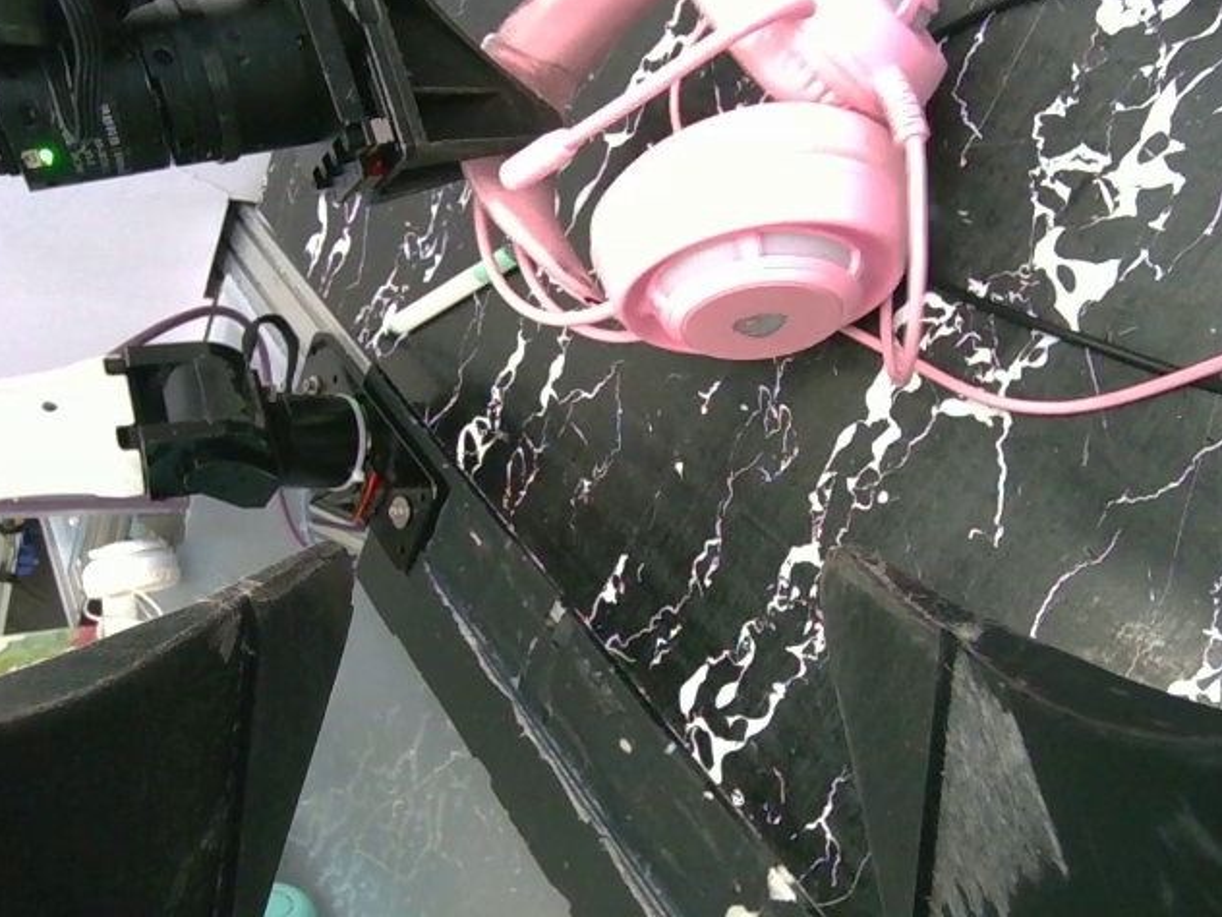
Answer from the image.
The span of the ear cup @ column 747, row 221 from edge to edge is 94 mm.
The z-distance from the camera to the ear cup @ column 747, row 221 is 233 mm.
